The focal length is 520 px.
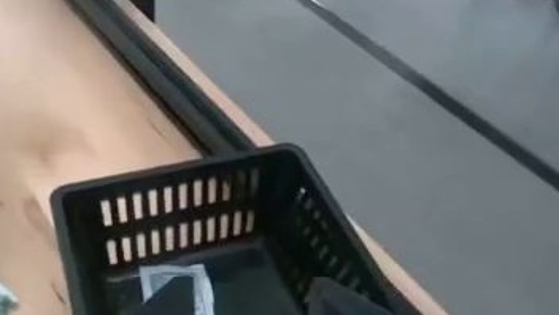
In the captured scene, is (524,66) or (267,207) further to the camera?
(524,66)

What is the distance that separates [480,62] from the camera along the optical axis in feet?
7.36

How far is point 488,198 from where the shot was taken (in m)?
1.65

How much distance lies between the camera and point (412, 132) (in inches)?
71.89

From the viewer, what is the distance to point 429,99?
1989 millimetres

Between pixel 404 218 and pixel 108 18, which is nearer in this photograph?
pixel 108 18

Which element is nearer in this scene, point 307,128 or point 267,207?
point 267,207

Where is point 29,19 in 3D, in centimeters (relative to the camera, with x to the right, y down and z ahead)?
(-18.8, -10.4, 37.6)

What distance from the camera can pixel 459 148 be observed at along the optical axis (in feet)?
5.92

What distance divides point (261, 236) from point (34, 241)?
0.377ft

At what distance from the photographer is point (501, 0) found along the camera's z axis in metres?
2.71

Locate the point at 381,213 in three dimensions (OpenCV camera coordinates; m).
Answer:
(0.287, 0.164, 1.516)

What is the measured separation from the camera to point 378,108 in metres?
1.90

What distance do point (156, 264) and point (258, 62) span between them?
5.906ft

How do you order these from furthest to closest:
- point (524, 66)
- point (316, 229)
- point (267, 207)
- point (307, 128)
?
point (524, 66) > point (307, 128) > point (267, 207) > point (316, 229)

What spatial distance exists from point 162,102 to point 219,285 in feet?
0.46

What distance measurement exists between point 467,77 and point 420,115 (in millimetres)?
374

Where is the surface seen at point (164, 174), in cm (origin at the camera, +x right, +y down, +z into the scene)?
(-5.0, 0.7, 21.8)

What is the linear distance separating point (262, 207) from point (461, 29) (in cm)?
239.2

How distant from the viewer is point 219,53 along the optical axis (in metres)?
2.00

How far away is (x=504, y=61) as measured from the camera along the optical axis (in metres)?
2.28

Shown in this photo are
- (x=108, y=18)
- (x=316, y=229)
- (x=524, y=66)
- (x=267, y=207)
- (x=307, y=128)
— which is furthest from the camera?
(x=524, y=66)

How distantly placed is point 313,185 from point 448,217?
4.638ft
